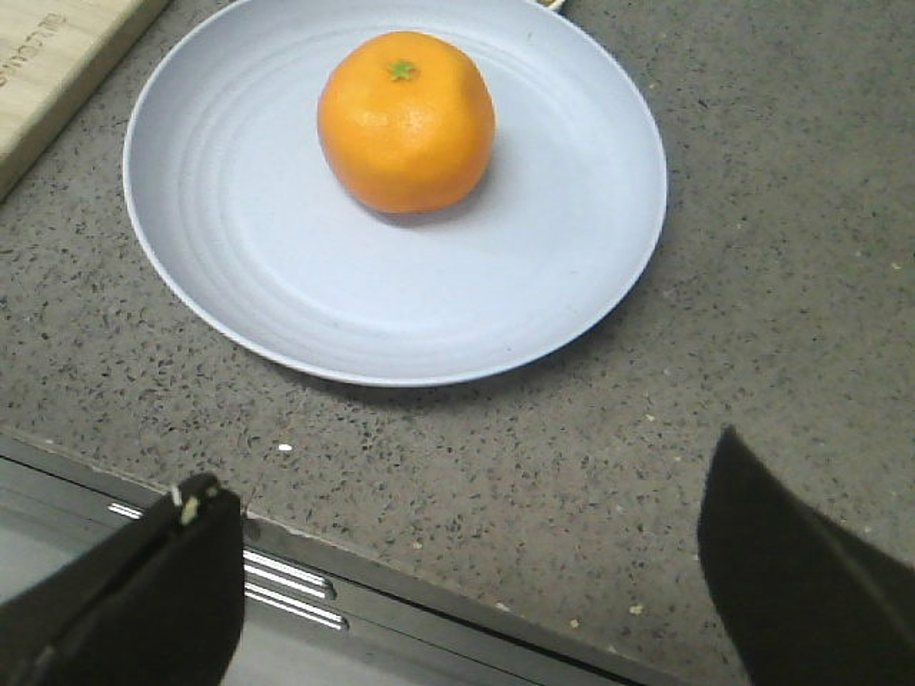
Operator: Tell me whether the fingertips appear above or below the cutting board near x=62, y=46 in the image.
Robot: below
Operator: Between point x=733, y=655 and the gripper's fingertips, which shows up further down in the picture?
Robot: point x=733, y=655
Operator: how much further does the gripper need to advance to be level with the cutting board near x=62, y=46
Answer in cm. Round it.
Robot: 26
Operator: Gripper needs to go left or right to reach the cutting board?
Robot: left
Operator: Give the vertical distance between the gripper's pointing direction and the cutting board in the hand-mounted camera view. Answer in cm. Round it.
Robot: 8 up
